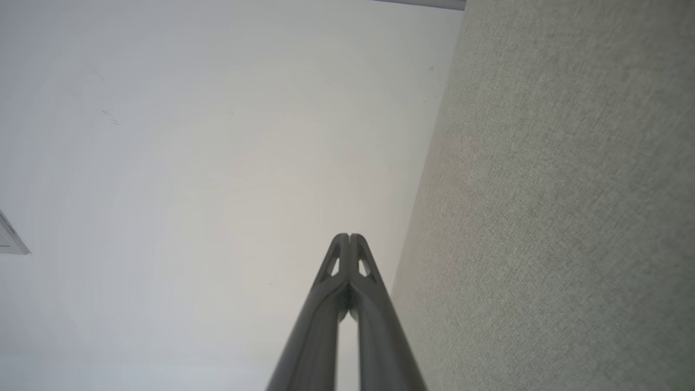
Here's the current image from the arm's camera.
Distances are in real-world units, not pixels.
**Question:** Give an estimate of the distance between the spot at pixel (150, 131) and the spot at pixel (422, 353).
**Answer:** 616 millimetres

**Question:** Give an estimate of the distance between the spot at pixel (210, 17) and the spot at pixel (49, 19).
**Answer:** 286 millimetres

**Question:** Give an estimate of the distance between the spot at pixel (394, 213) and the spot at pixel (247, 285).
**Answer:** 424 millimetres

**Question:** Work out how far the spot at pixel (247, 285) is from the camera's viewpoint.
**Answer:** 706 millimetres

**Question:** From the camera's point of view, is the spot at pixel (150, 131) more than 1000 millimetres away? Return a boolean.
**Answer:** false

